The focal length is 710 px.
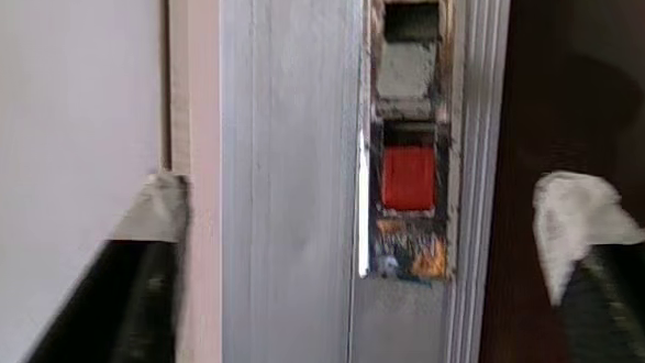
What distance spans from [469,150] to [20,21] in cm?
34.9

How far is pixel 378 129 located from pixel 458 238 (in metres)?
0.037

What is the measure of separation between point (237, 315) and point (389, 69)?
84 millimetres

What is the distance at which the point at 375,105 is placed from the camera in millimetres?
182

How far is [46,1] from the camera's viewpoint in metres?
0.430

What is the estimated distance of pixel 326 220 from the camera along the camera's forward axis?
0.197m

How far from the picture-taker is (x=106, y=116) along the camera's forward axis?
43.8 cm

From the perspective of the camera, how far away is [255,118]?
7.66 inches

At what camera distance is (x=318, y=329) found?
0.204 meters

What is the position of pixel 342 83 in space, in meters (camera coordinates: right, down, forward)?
(0.005, -0.026, 0.188)

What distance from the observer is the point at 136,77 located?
42.9 centimetres

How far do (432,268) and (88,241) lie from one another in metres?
0.321

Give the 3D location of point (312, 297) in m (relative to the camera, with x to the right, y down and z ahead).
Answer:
(-0.003, 0.033, 0.202)

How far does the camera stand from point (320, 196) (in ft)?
0.642

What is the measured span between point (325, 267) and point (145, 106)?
0.267m

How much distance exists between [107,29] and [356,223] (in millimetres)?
288

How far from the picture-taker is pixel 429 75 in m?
0.179

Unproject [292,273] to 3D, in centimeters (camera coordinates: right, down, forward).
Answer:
(-0.9, 2.6, 20.2)
